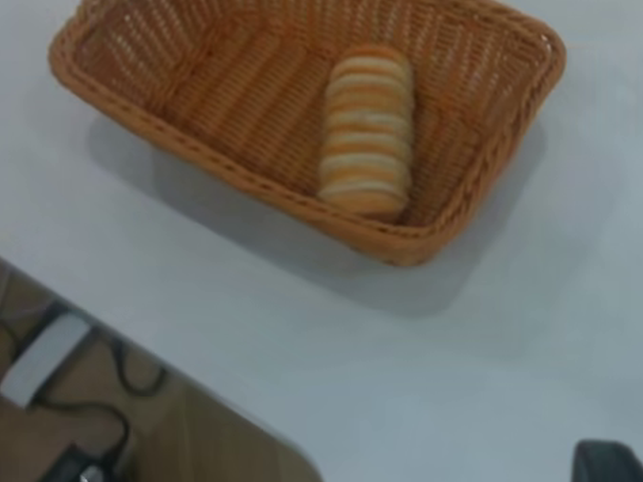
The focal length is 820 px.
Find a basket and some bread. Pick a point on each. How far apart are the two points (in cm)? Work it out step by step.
Basket: pixel (210, 57), depth ~ 62.9 cm
Bread: pixel (364, 171), depth ~ 53.1 cm
Difference across the image ~ 15.5 cm
Depth difference = 62.9 - 53.1 = 9.8 cm
Total distance = sqrt(difference across the image**2 + depth difference**2) = sqrt(15.5**2 + 9.8**2) = 18.3 cm
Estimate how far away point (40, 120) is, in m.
0.612
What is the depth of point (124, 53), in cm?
57.2
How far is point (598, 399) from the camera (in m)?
0.523
